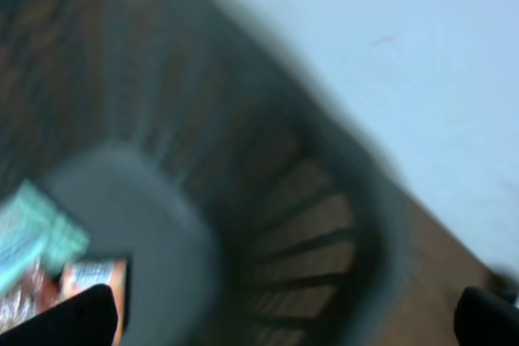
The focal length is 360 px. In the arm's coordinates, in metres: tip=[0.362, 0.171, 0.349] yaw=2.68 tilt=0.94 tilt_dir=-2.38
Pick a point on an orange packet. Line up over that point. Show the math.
Orange packet: pixel (85, 273)
Spot straight below the gripper: (147, 323)
Gap right in the picture ≈ -0.065 m
Gap up in the picture ≈ 0.044 m
Picture right, in the arm's axes = (cos(yaw), sin(yaw)) = (cos(2.68), sin(2.68)) = (-0.895, 0.445)
Picture up, in the arm's axes = (-sin(yaw), cos(yaw)) = (-0.445, -0.895)
Move = gap right × picture right + gap up × picture up = -0.065 × (-0.895, 0.445) + 0.044 × (-0.445, -0.895) = (0.039, -0.068) m
Goal = tip + move = (0.362, 0.171) + (0.039, -0.068) = (0.401, 0.103) m
Length of the move = √(0.039² + (-0.068)²) = 0.078 m
Lined up to begin with (within 0.02 m)? 0.078 ≥ 0.02, so no
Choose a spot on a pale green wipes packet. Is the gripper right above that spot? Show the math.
Pale green wipes packet: pixel (27, 233)
Spot straight below the gripper: (147, 323)
Gap right in the picture ≈ -0.122 m
Gap up in the picture ≈ 0.077 m
Picture right, in the arm's axes = (cos(yaw), sin(yaw)) = (cos(2.68), sin(2.68)) = (-0.895, 0.445)
Picture up, in the arm's axes = (-sin(yaw), cos(yaw)) = (-0.445, -0.895)
Move = gap right × picture right + gap up × picture up = -0.122 × (-0.895, 0.445) + 0.077 × (-0.445, -0.895) = (0.075, -0.123) m
Goal = tip + move = (0.362, 0.171) + (0.075, -0.123) = (0.437, 0.048) m
Length of the move = √(0.075² + (-0.123)²) = 0.144 m
Lined up (within 0.02 m)? 0.144 ≥ 0.02, so no
